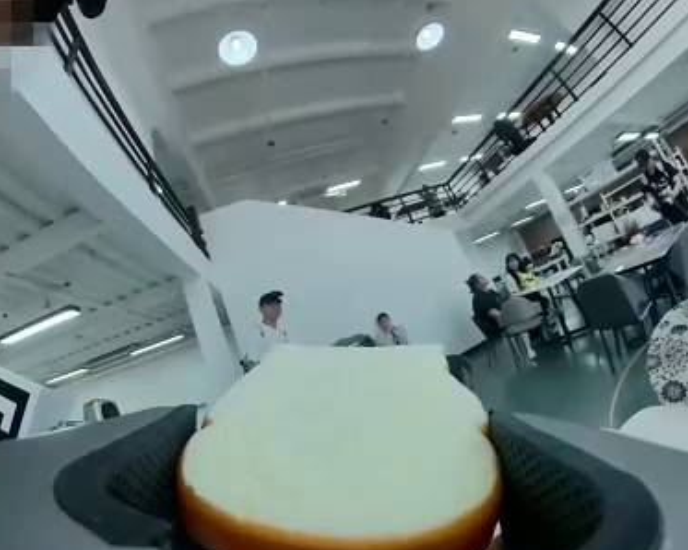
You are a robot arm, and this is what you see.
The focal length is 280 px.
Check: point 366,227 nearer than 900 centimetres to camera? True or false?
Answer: true
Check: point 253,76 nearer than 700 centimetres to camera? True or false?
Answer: true
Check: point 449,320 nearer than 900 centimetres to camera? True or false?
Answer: true
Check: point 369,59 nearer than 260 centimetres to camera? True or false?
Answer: false
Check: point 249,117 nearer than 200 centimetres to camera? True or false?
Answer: false
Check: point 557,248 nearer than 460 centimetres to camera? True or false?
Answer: false
